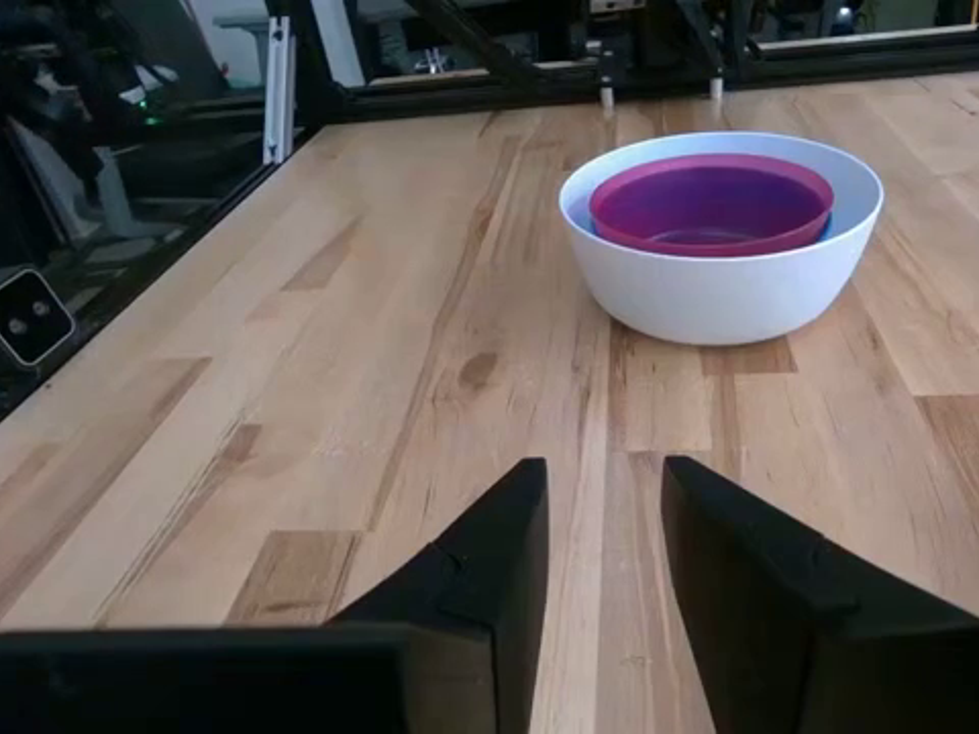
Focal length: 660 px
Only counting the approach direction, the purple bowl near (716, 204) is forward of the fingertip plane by 30 centimetres.
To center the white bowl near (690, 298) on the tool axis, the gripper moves 5 centimetres to the right and 2 centimetres down.
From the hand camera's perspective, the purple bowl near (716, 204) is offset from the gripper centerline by 1 centimetre up.
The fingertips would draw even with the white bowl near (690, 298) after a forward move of 19 centimetres.
